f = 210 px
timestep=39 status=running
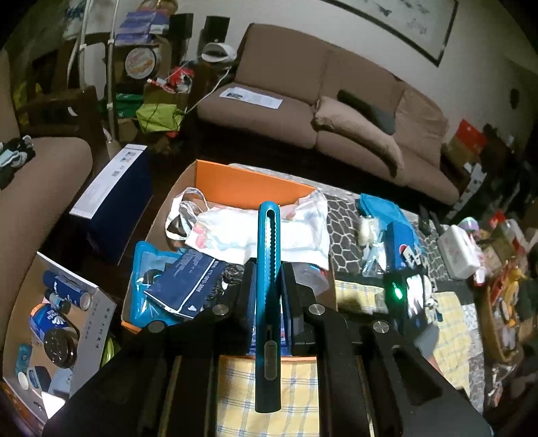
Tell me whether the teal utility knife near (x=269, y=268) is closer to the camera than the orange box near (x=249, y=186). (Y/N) Y
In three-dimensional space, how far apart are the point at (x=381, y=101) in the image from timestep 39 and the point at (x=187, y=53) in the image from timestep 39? Approximately 151.8 centimetres
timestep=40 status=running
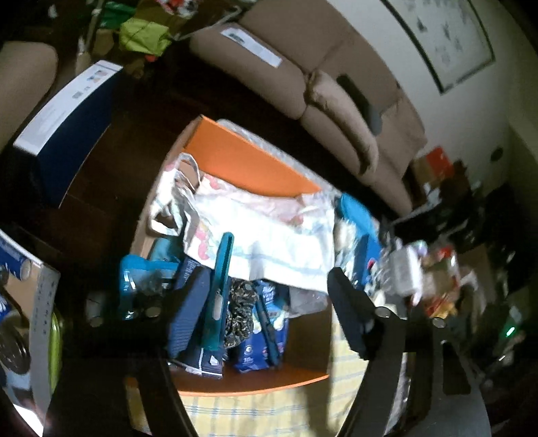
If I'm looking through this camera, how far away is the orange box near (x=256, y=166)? Approximately 30.7 centimetres
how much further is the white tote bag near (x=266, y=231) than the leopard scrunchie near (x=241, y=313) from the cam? Approximately 5.6 centimetres
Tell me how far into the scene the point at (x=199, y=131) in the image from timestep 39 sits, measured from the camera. Approximately 100.6 centimetres
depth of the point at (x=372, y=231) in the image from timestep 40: Approximately 59.7 centimetres
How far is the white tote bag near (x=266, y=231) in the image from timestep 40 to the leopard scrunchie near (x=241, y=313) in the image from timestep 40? Approximately 10.1 centimetres
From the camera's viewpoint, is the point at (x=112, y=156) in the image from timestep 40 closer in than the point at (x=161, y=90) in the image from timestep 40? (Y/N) Y
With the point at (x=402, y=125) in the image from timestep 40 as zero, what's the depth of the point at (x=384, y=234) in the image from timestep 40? Approximately -61.9 centimetres
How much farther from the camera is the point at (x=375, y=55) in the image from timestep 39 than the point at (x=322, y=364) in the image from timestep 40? 89.2 centimetres
